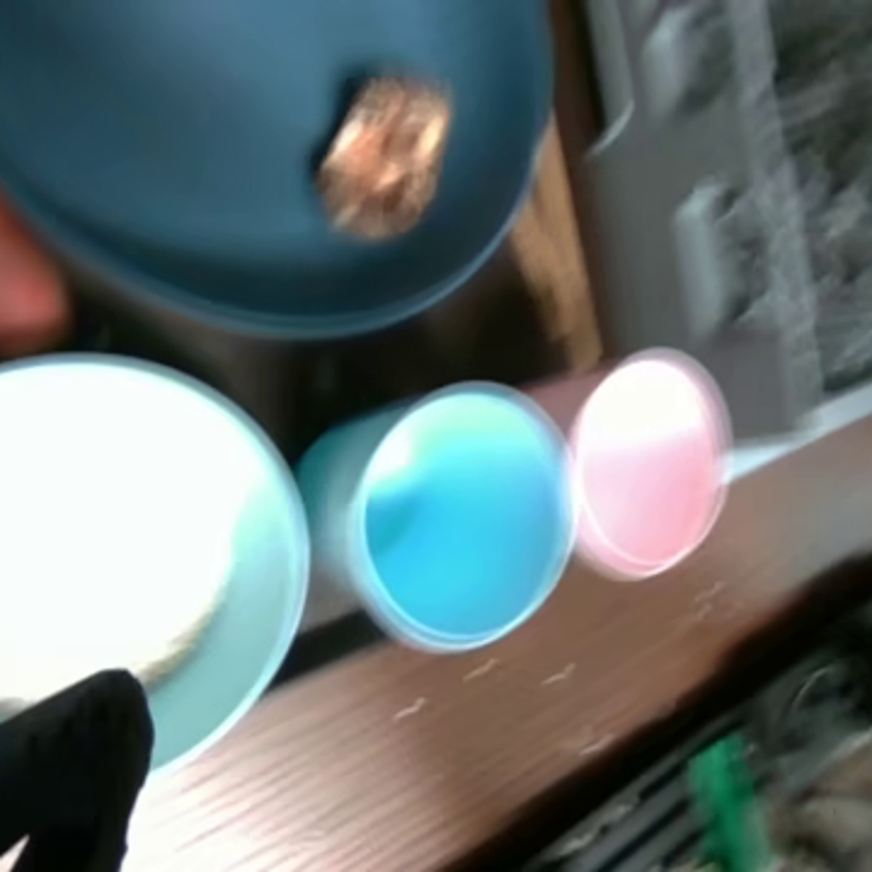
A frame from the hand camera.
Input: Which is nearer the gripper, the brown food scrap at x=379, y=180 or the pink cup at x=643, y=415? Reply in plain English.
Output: Closest is the pink cup.
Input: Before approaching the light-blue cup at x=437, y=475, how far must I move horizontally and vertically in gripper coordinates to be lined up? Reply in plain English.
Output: In the gripper's frame, pointing the fingers straight at the light-blue cup at x=437, y=475 calls for a shift of 3 cm left and 7 cm down.
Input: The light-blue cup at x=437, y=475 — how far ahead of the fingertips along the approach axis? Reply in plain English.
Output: About 19 cm along the axis.
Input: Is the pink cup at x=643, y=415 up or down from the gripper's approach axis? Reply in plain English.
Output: For pointing at the pink cup at x=643, y=415, the required vertical shift in the gripper frame is down.
